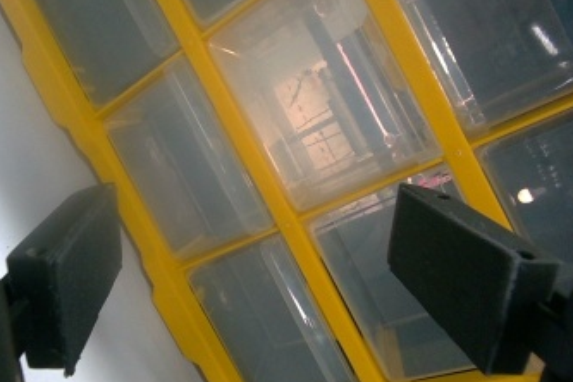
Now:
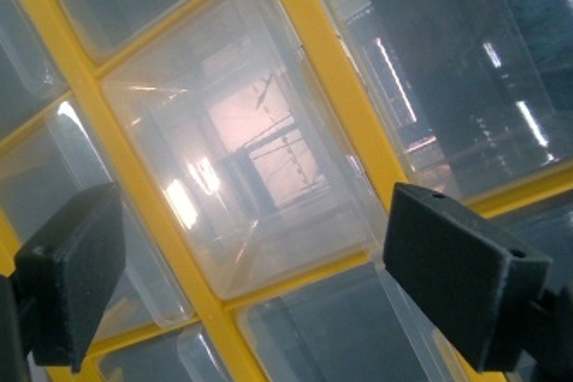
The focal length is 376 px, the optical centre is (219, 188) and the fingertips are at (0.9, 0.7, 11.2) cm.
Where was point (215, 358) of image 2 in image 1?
[293, 262]
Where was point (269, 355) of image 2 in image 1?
[334, 260]
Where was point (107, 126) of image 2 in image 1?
[212, 79]
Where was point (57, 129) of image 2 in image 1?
[172, 81]
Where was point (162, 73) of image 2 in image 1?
[242, 43]
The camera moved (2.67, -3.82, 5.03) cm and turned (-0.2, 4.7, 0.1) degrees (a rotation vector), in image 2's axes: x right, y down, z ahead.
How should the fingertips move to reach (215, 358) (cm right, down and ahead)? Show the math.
In image 1: (293, 262)
Lens distortion: small
With the camera's turn undone = (293, 262) rotated by (0.2, -4.7, -0.1) degrees = (261, 260)
Disparity in y = 260 - 358 = -98 px
Pixels from centre = 260 - 188 = 72 px
Depth = (focal length · move down - pixels from centre · move ahead) / disparity = (376 · (-3.82) - 72 · 5.03) / (-98) = (-1436.32 - 362.16) / (-98) = -1798.48 / (-98) = 18.4 cm
Right of the camera = (x - centre x) · depth / focal length = (215 - 219) · 18.4 / 376 = -0.2 cm
Down from the camera = (y - centre y) · depth / focal length = (358 - 188) · 18.4 / 376 = 8.3 cm
From the fingertips = (right, down, depth) - fingertips = (-0.2, 8.3, 18.4) - (0.9, 0.7, 11.2) = (-1.1, 7.6, 7.2) cm
Between the fingers? no
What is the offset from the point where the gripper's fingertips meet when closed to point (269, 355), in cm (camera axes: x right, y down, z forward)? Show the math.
In image 1: (334, 260)
Lens distortion: small
With the camera's turn undone = (334, 260) rotated by (0.2, -4.7, -0.1) degrees = (301, 257)
Disparity in y = 257 - 355 = -98 px
Pixels from centre = 257 - 188 = 69 px
Depth = (focal length · move down - pixels from centre · move ahead) / disparity = (376 · (-3.82) - 69 · 5.03) / (-98) = (-1436.32 - 347.07) / (-98) = -1783.39 / (-98) = 18.2 cm
Right of the camera = (x - centre x) · depth / focal length = (269 - 219) · 18.2 / 376 = 2.4 cm
Down from the camera = (y - centre y) · depth / focal length = (355 - 188) · 18.2 / 376 = 8.1 cm
From the fingertips = (right, down, depth) - fingertips = (2.4, 8.1, 18.2) - (0.9, 0.7, 11.2) = (1.5, 7.4, 7.0) cm
Between the fingers? no
